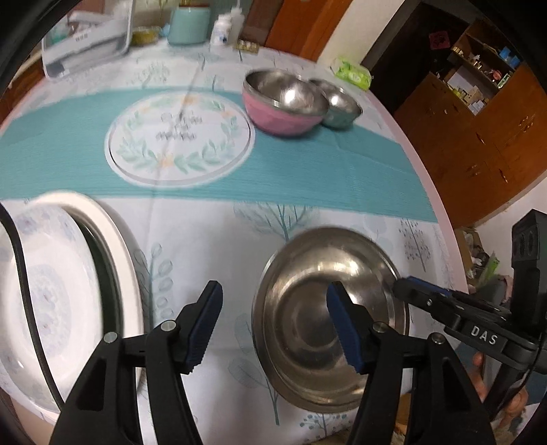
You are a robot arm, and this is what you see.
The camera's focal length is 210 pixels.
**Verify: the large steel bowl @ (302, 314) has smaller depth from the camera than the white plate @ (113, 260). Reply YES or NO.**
NO.

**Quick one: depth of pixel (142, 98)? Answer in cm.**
23.3 cm.

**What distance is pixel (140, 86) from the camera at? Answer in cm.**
24.4 cm.

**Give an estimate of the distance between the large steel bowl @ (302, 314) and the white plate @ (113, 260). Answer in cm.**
16.3 cm.

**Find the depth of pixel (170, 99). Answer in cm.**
24.7 cm.

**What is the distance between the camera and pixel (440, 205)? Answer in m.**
0.395 m.

